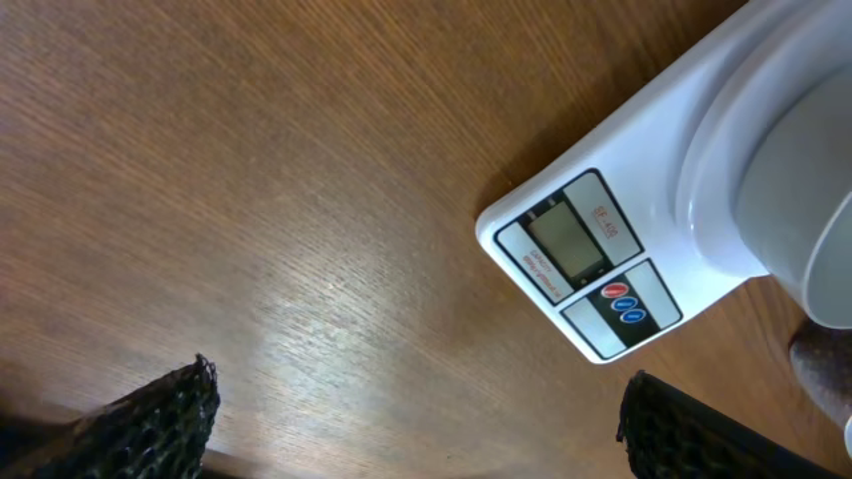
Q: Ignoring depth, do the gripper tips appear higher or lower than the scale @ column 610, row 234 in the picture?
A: In the picture, the gripper tips appear lower than the scale @ column 610, row 234.
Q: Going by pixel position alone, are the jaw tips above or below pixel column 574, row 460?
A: In the image, the jaw tips are above pixel column 574, row 460.
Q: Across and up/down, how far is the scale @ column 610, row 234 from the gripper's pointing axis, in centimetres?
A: Go 9.2 cm right and 2.0 cm down.
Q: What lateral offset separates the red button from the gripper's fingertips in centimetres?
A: Should be 10.6 cm right.
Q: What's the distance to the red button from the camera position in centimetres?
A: Maybe 24.1 cm.
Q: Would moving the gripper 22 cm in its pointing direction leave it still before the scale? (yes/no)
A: no
